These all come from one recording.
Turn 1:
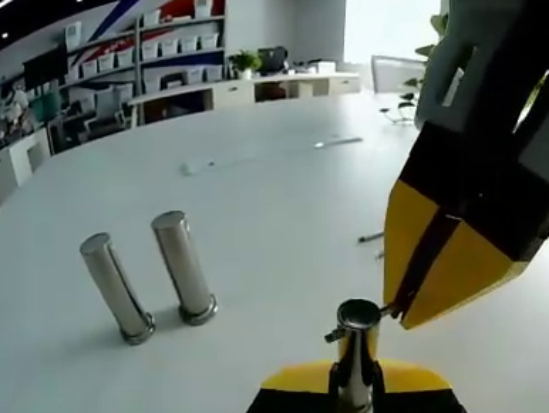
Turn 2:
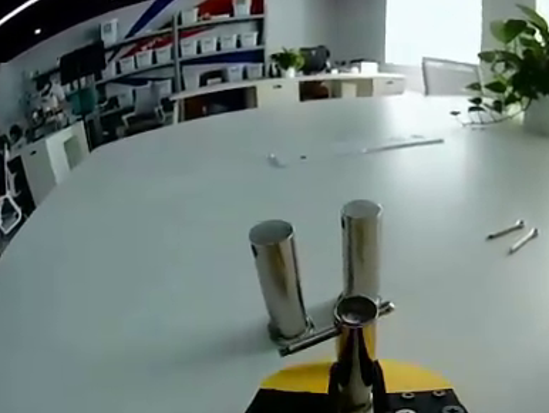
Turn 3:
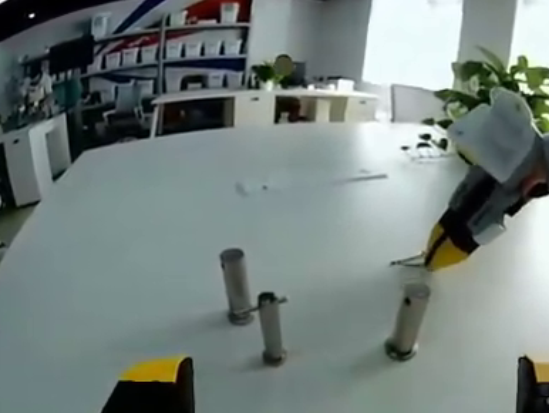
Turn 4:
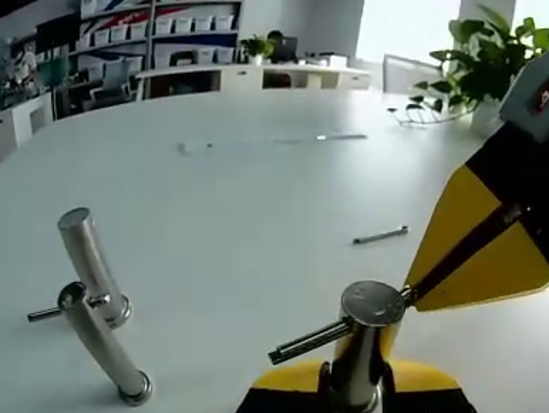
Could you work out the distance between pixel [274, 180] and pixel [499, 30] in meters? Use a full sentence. The Euclidean distance from pixel [274, 180] to pixel [499, 30] measures 0.688 meters.
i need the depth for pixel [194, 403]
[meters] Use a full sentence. The distance from the camera to pixel [194, 403] is 0.110 meters.
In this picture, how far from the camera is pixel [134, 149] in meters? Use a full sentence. From the viewpoint of this photo, pixel [134, 149] is 0.411 meters away.
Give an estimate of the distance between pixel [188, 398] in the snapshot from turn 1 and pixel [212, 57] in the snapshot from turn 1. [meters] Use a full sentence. Taking depth into account, pixel [188, 398] in the snapshot from turn 1 and pixel [212, 57] in the snapshot from turn 1 are 5.199 meters apart.
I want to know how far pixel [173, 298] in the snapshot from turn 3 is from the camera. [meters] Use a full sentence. Looking through the camera, pixel [173, 298] in the snapshot from turn 3 is about 0.275 meters away.
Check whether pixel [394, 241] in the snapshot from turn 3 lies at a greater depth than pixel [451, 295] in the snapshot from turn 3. yes
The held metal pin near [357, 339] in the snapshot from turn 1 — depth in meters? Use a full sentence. The estimated depth of the held metal pin near [357, 339] in the snapshot from turn 1 from the camera is 0.084 meters.
